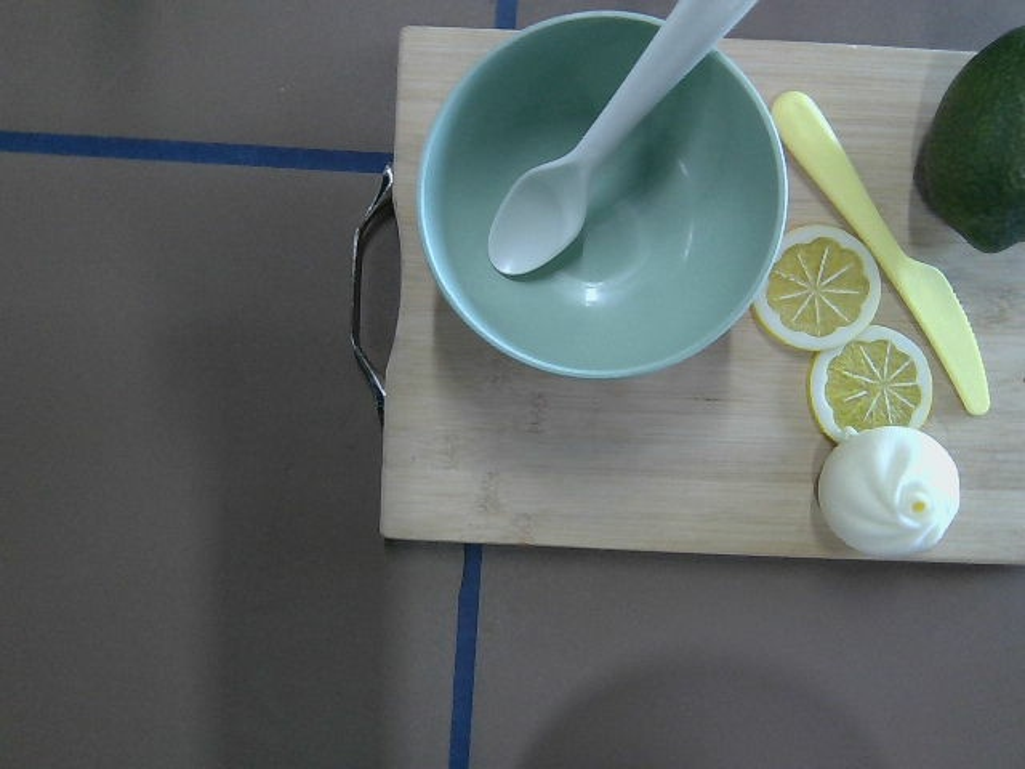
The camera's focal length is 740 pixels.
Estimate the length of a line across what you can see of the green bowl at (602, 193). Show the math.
Actual span ≈ 13.5 cm
Edges: (439, 112), (759, 281)
Span in pixels = √((759 - 439)² + (281 - 112)²) = 362 px
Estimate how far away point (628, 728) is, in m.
0.361
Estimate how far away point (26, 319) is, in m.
0.355
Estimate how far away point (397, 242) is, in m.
0.354
